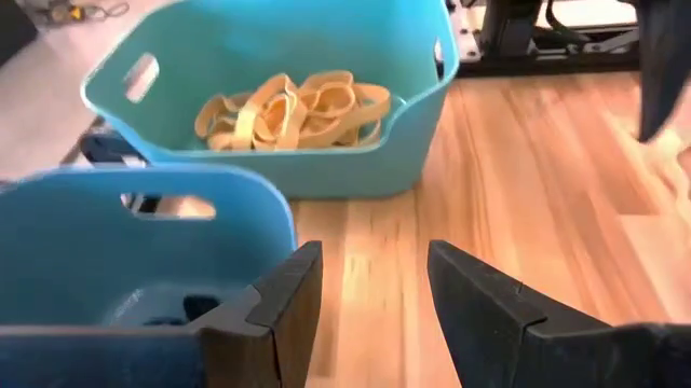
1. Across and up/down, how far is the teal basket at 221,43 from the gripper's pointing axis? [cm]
left by 14.8cm, then up by 8.4cm
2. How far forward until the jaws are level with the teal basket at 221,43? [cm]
31.3cm
